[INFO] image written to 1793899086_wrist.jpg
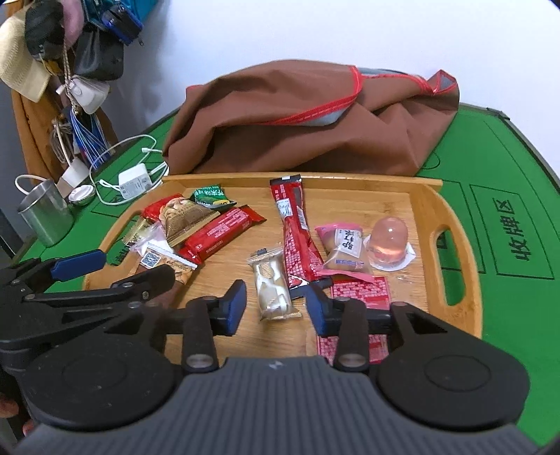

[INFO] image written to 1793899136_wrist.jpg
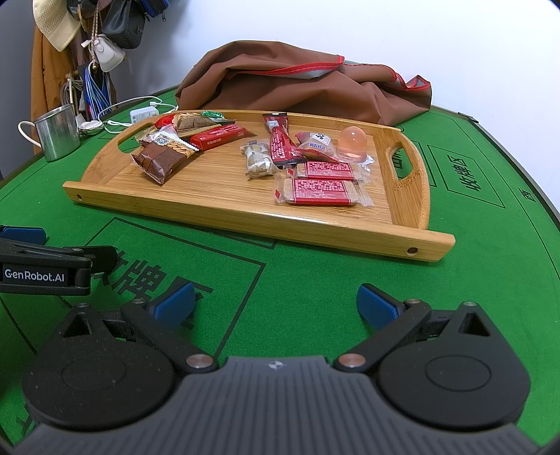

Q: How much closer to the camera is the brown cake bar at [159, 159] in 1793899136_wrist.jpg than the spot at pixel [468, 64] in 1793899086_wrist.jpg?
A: 203 mm
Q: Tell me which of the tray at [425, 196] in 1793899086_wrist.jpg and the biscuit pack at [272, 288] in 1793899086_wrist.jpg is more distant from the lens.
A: the tray
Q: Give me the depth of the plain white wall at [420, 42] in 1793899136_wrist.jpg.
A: 555 mm
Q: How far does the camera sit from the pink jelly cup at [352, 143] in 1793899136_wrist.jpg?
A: 271 mm
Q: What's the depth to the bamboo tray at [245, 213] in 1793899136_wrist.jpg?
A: 182 mm
